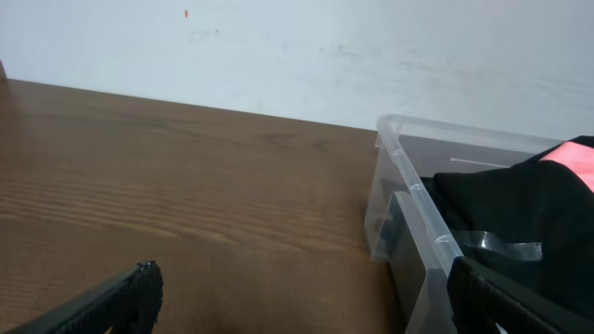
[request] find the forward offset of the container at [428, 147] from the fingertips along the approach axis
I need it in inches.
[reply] Looks like 9.7 in.
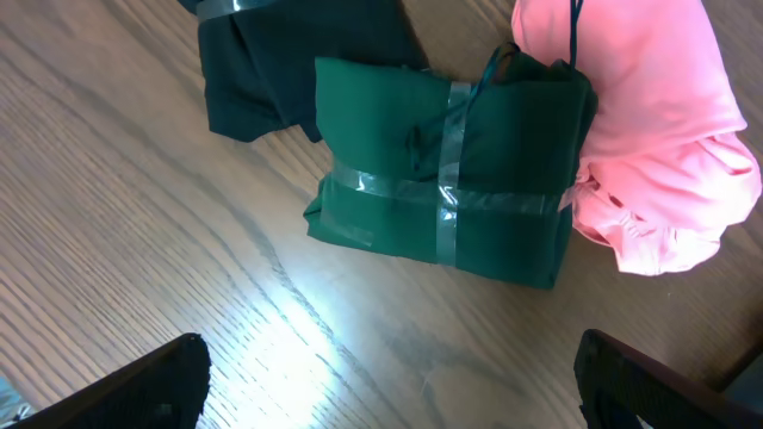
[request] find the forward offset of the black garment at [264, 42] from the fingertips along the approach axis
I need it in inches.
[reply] Looks like 7.8 in.
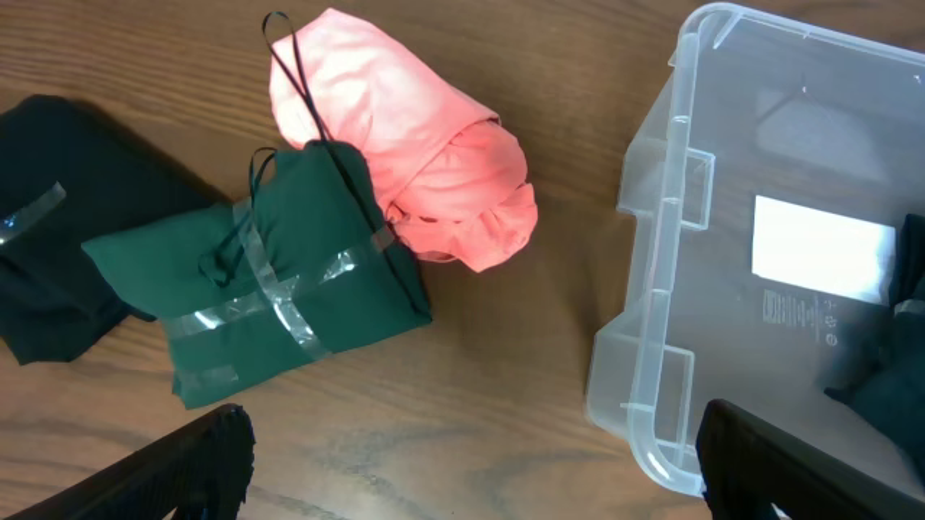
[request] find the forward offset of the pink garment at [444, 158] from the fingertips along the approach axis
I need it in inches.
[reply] Looks like 10.0 in.
